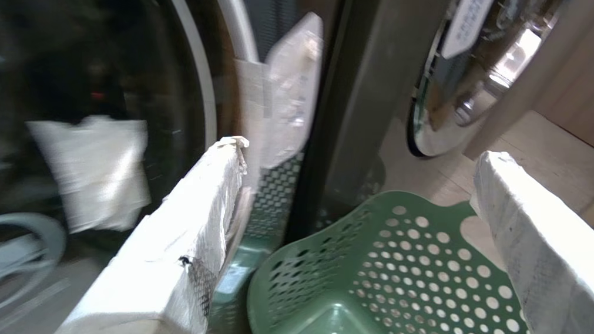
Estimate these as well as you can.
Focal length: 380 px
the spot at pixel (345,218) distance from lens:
55.3 cm
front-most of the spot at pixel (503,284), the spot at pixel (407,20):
the spot at pixel (407,20)
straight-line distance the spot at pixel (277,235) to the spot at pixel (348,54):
23.7 cm
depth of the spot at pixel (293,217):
49.9 cm
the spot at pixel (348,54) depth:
34.7 cm
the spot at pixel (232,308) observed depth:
48.6 cm
